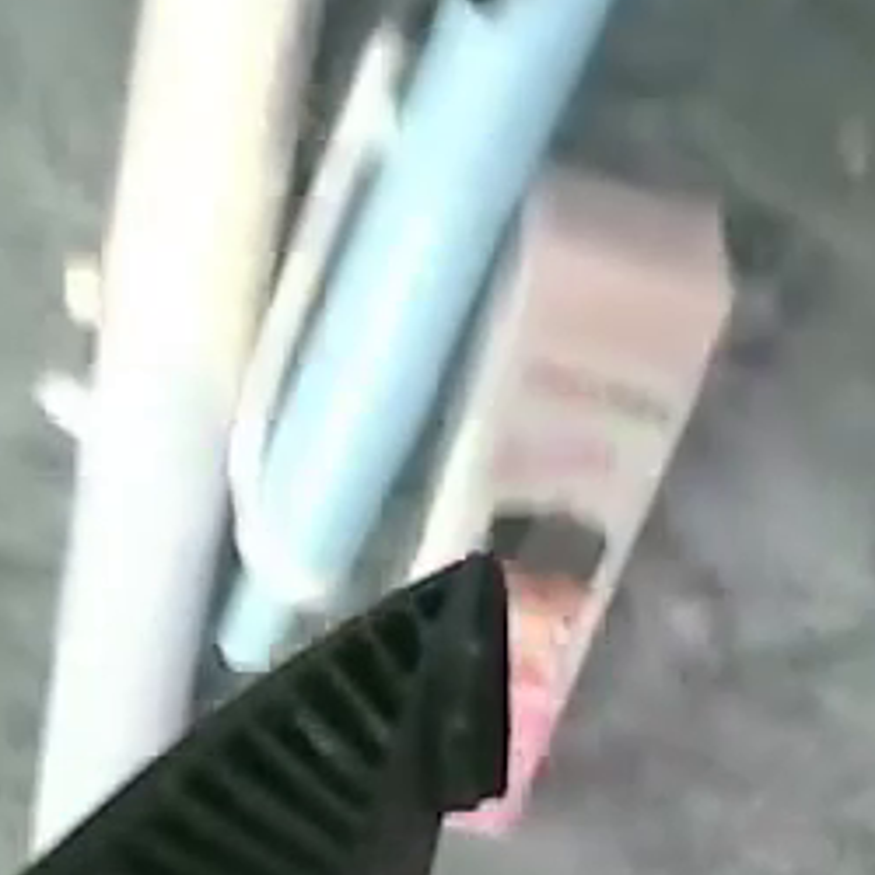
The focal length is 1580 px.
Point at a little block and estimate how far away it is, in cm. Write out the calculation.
Pixel: (586, 397)
Edges: (445, 461), (638, 534)
Size in the image = sqrt((638 - 445)^2 + (534 - 461)^2) = 206 px
Physical size: about 1.7 cm
Depth = focal length * physical size / size in the image = 1580 * 1.7 / 206 = 13.0 cm
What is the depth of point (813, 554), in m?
0.145
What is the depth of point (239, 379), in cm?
13.3
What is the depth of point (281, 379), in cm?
13.1
